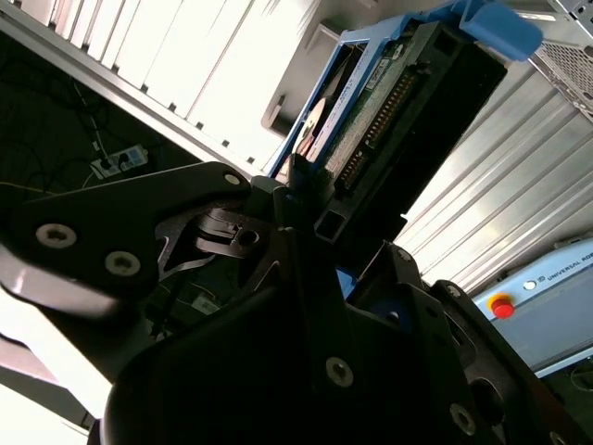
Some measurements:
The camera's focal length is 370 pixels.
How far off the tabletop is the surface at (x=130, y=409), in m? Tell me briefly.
Its height is 0.433 meters.
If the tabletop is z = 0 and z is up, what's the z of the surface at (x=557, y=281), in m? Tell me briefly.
Its height is 0.038 meters.
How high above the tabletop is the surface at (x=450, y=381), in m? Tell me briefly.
Its height is 0.412 meters.
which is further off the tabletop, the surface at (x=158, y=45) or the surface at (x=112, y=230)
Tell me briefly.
It's the surface at (x=112, y=230).
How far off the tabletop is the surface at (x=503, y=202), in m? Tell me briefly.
It's 0.000 meters up.
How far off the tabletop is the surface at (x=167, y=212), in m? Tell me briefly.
Its height is 0.389 meters.
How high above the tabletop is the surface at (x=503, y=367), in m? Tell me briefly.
It's 0.395 meters up.
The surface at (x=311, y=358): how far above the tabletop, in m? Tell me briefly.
It's 0.419 meters up.
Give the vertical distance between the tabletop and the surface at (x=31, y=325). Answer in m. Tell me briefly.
Its height is 0.418 meters.
